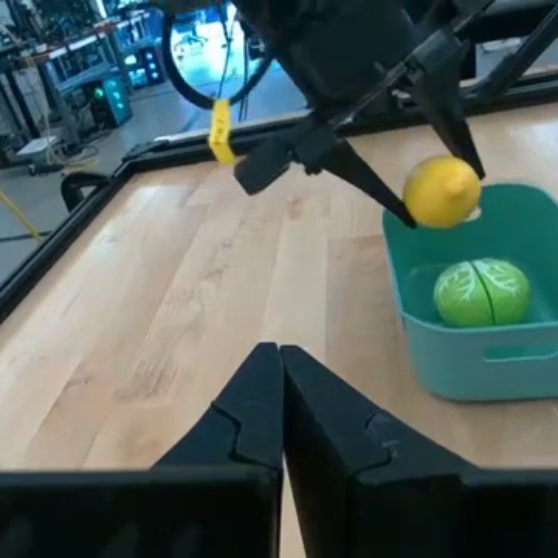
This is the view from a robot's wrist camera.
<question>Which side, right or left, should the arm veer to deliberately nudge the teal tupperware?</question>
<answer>Right.</answer>
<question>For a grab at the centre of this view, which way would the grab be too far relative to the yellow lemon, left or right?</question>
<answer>Left.</answer>
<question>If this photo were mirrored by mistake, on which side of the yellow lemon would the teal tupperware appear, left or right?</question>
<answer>Left.</answer>
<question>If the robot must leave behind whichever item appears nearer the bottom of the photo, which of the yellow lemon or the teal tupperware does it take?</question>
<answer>The yellow lemon.</answer>
